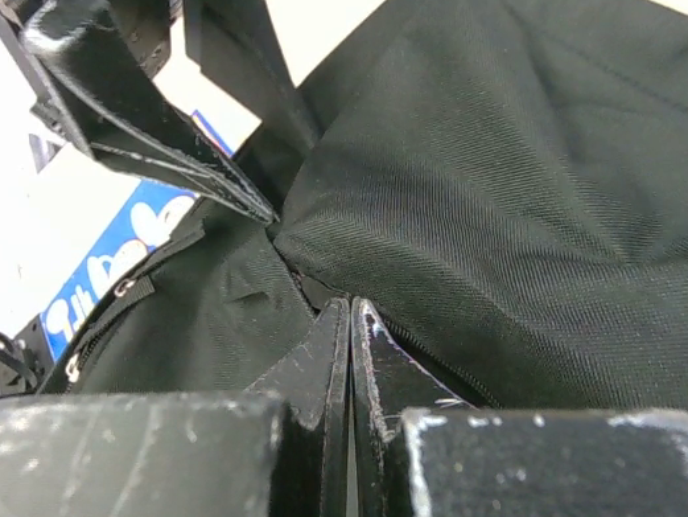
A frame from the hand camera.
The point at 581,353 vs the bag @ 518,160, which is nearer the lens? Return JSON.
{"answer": "point at 581,353"}
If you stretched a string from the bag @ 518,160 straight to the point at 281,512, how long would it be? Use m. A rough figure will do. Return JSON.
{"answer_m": 0.17}
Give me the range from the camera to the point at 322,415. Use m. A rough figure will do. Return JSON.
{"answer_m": 0.07}
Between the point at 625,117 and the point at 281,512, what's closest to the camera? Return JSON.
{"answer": "point at 281,512"}
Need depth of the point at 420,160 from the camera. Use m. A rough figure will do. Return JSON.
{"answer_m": 0.20}
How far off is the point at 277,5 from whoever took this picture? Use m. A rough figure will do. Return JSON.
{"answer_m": 0.36}
